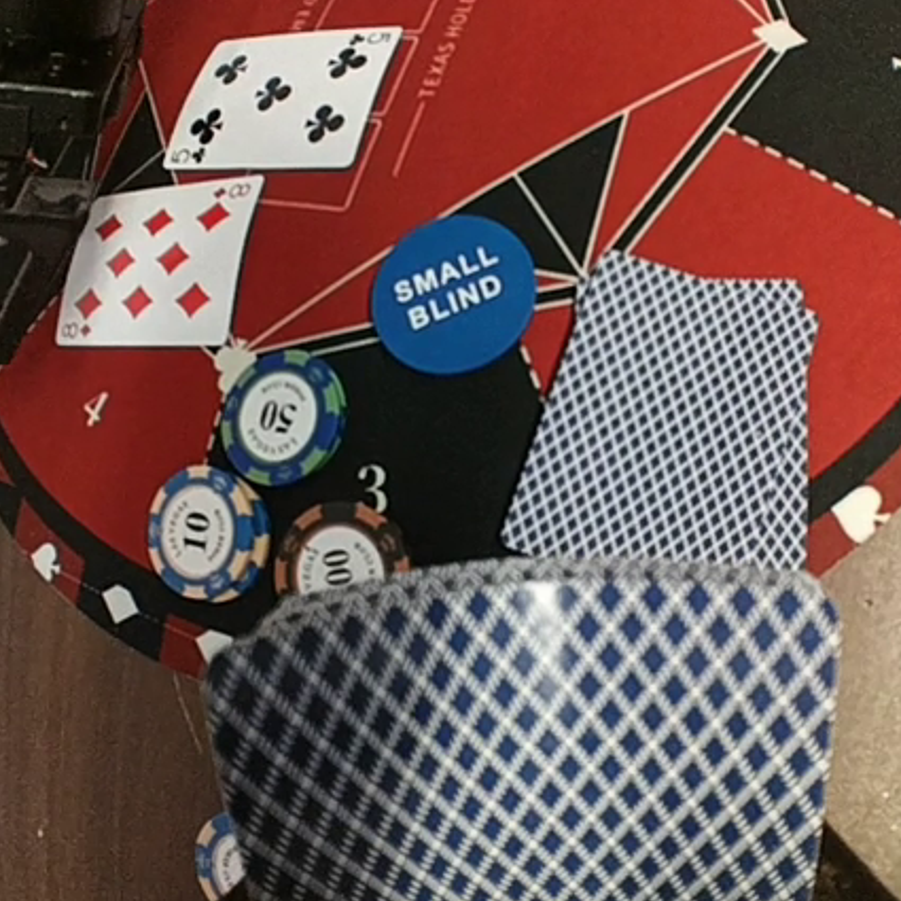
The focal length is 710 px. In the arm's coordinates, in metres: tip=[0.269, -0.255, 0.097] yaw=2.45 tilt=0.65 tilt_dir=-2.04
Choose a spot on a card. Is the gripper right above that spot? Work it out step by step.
Card: pixel (155, 268)
Spot straight below the gripper: (561, 807)
Error right in the image ≈ -0.156 m
Error up in the image ≈ 0.136 m
Image right, in the arm's axes = (cos(yaw), sin(yaw)) = (cos(2.45), sin(2.45)) = (-0.770, 0.638)
Image up, in the arm's axes = (-sin(yaw), cos(yaw)) = (-0.638, -0.770)
Move = error right × image right + error up × image up = -0.156 × (-0.770, 0.638) + 0.136 × (-0.638, -0.770) = (0.033, -0.204) m
New position = tip + move = (0.269, -0.255) + (0.033, -0.204) = (0.302, -0.459) m
Length of the move = √(0.033² + (-0.204)²) = 0.207 m
Lined up (within 0.02 m)? 0.207 ≥ 0.02, so no
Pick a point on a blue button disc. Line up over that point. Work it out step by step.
Blue button disc: pixel (456, 287)
Spot straight below the gripper: (561, 807)
Error right in the image ≈ -0.042 m
Error up in the image ≈ 0.115 m
Image right, in the arm's axes = (cos(yaw), sin(yaw)) = (cos(2.45), sin(2.45)) = (-0.770, 0.638)
Image up, in the arm's axes = (-sin(yaw), cos(yaw)) = (-0.638, -0.770)
Move = error right × image right + error up × image up = -0.042 × (-0.770, 0.638) + 0.115 × (-0.638, -0.770) = (-0.041, -0.115) m
New position = tip + move = (0.269, -0.255) + (-0.041, -0.115) = (0.228, -0.370) m
Length of the move = √((-0.041)² + (-0.115)²) = 0.122 m
Lined up to begin with (within 0.02 m)? 0.122 ≥ 0.02, so no
